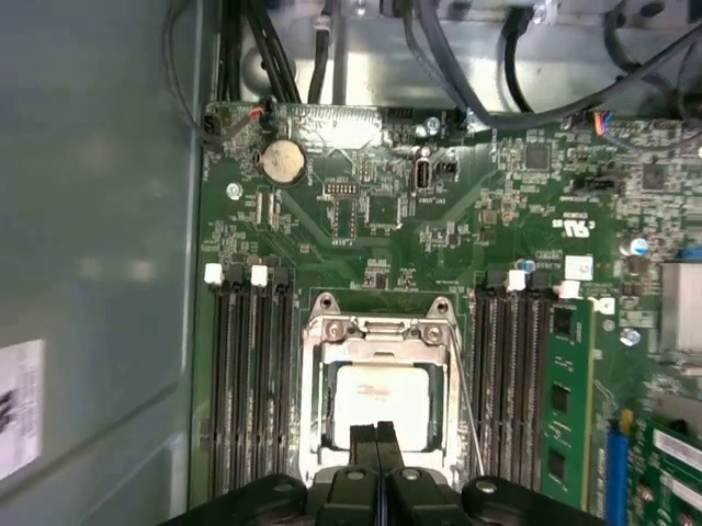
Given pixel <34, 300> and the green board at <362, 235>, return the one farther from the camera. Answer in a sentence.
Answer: Ranking pixel <34, 300> and the green board at <362, 235> by depth, the farther comes out as the green board at <362, 235>.
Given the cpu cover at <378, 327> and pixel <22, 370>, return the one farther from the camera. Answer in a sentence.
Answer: Ranking the cpu cover at <378, 327> and pixel <22, 370> by depth, the farther comes out as the cpu cover at <378, 327>.
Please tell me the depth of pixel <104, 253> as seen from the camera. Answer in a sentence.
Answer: The distance from the camera to pixel <104, 253> is 13.4 cm.
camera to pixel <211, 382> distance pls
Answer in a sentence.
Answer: The distance from the camera to pixel <211, 382> is 20.8 cm.
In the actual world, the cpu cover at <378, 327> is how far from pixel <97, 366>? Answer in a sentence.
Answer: Taking depth into account, the cpu cover at <378, 327> and pixel <97, 366> are 11.6 cm apart.
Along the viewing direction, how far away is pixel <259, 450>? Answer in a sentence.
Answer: The distance from the camera to pixel <259, 450> is 20.7 cm.
